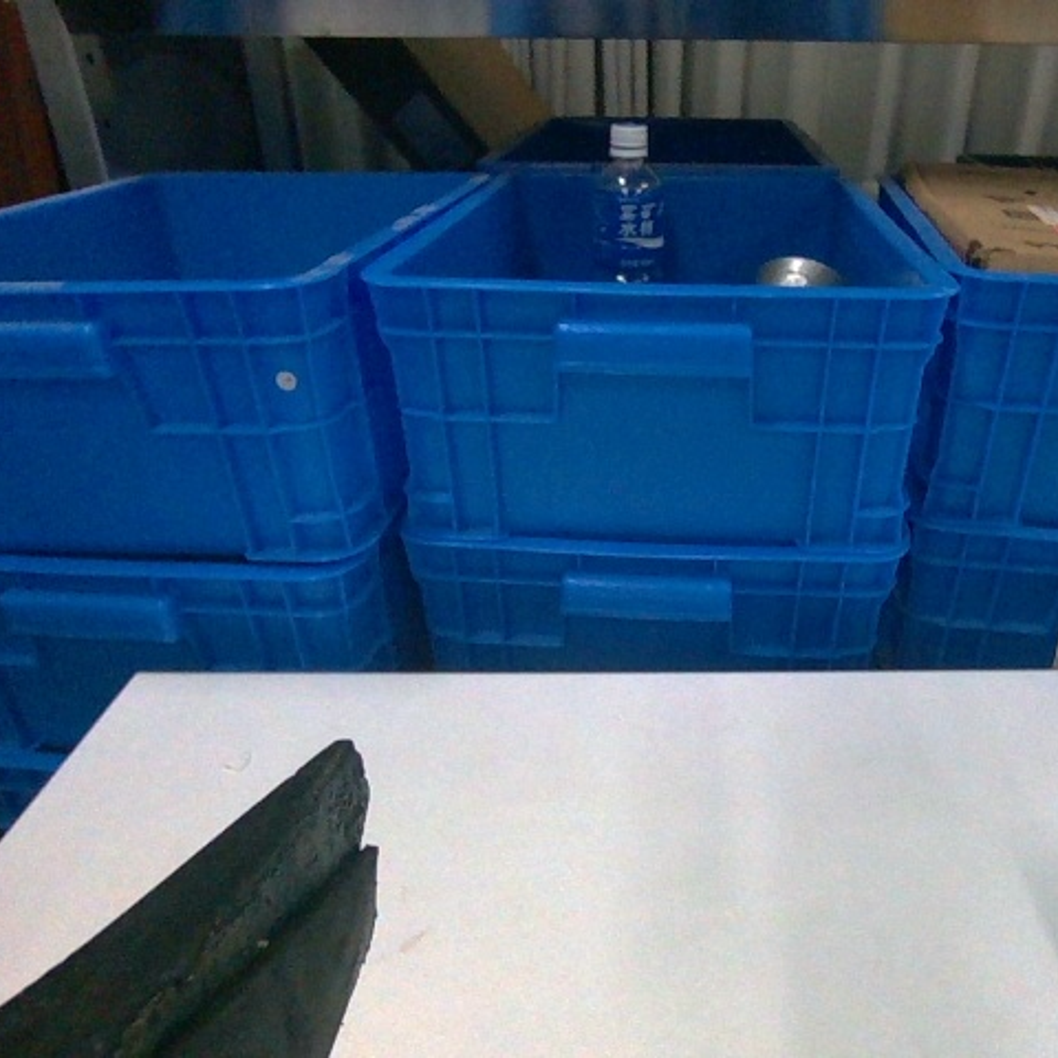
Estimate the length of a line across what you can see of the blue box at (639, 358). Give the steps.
Real size ~ 28.6 cm
Edges: (395, 358), (929, 358)
Size in the image = 929 - 395 = 534 px
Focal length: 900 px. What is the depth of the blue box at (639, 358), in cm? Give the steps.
Distance from the camera = focal length * real size / size in the image = 900 * 28.6 / 534 = 48.2 cm
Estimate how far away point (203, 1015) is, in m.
0.069
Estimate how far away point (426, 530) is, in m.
0.539
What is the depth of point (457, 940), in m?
0.362
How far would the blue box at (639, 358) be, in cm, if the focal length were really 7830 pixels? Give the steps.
Distance from the camera = focal length * real size / size in the image = 7830 * 28.6 / 534 = 419.4 cm
